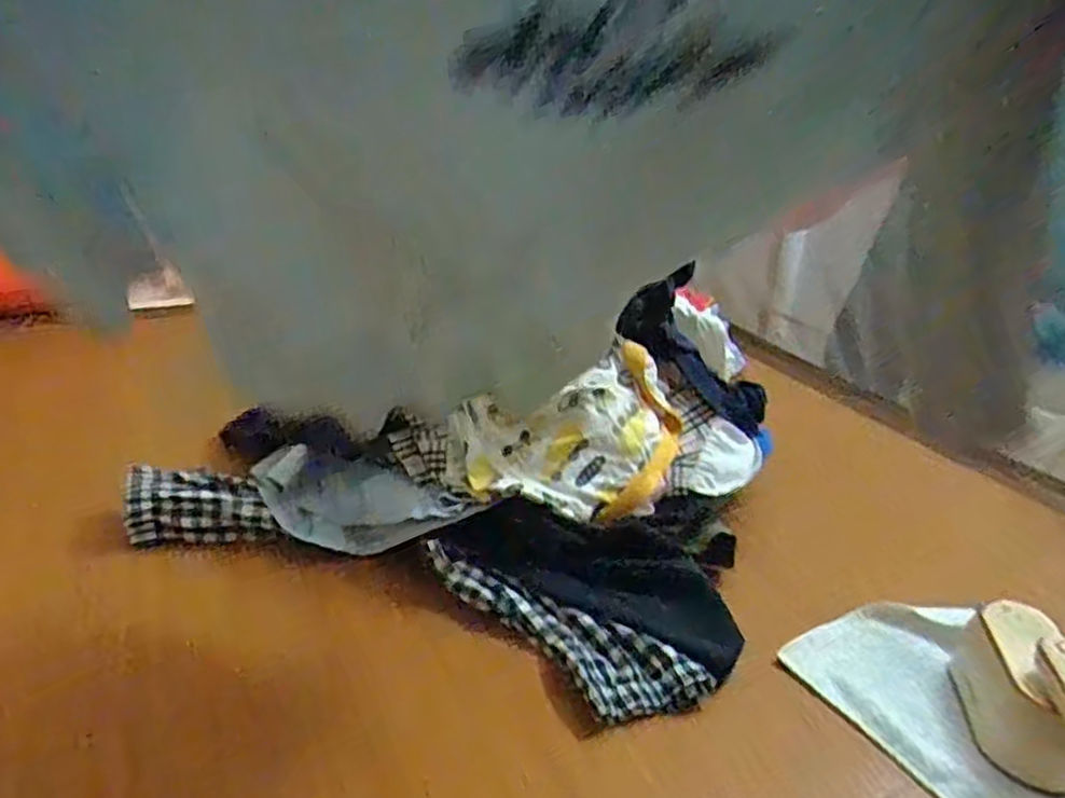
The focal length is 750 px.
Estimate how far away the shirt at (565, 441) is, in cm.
72.9
